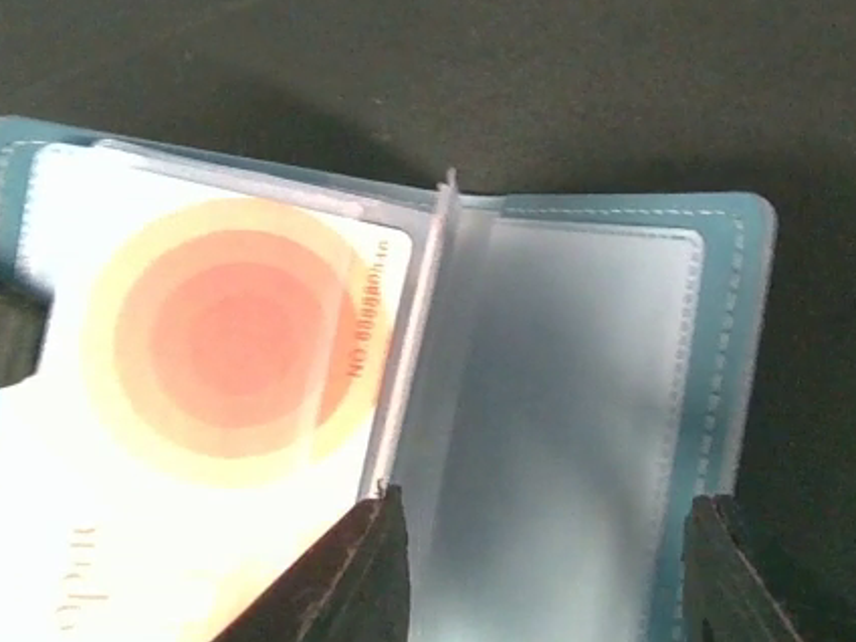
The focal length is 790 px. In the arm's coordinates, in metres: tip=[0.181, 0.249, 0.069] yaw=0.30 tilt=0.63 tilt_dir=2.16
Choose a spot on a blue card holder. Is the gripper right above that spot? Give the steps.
Blue card holder: pixel (582, 388)
Where the gripper would land: (571, 515)
Gap right in the image ≈ 0.001 m
Gap up in the image ≈ 0.018 m
Image right, in the arm's axes = (cos(yaw), sin(yaw)) = (cos(0.30), sin(0.30)) = (0.955, 0.296)
Image up, in the arm's axes = (-sin(yaw), cos(yaw)) = (-0.296, 0.955)
Move = gap right · image right + gap up · image up = 0.001 · (0.955, 0.296) + 0.018 · (-0.296, 0.955) = (-0.004, 0.017) m
Target = tip + move = (0.181, 0.249) + (-0.004, 0.017) = (0.177, 0.266) m
Distance to move = √((-0.004)² + 0.017²) = 0.017 m
Lined up (within 0.02 m)? 0.017 < 0.02, so yes
